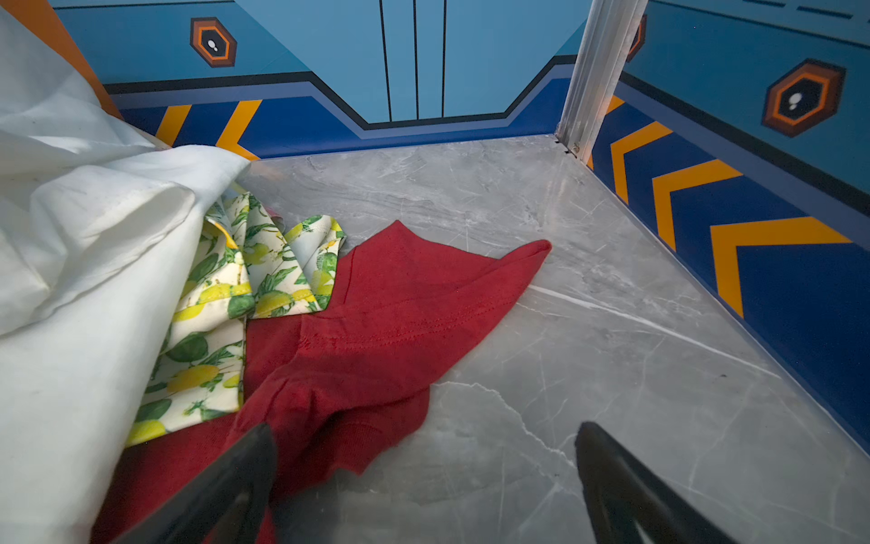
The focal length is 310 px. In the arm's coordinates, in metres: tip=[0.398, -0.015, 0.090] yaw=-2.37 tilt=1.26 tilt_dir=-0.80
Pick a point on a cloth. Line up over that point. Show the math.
Cloth: pixel (409, 316)
Spot straight below the gripper: (425, 497)
Gap right in the picture ≈ -0.010 m
Gap up in the picture ≈ 0.096 m
Picture right, in the arm's axes = (cos(yaw), sin(yaw)) = (cos(-2.37), sin(-2.37)) = (-0.717, -0.697)
Picture up, in the arm's axes = (-sin(yaw), cos(yaw)) = (0.697, -0.717)
Move = gap right · picture right + gap up · picture up = -0.010 · (-0.717, -0.697) + 0.096 · (0.697, -0.717) = (0.074, -0.062) m
Target = tip + move = (0.398, -0.015) + (0.074, -0.062) = (0.472, -0.077) m
Length of the move = √(0.074² + (-0.062)²) = 0.097 m
Lined up already (within 0.02 m)? 0.097 ≥ 0.02, so no
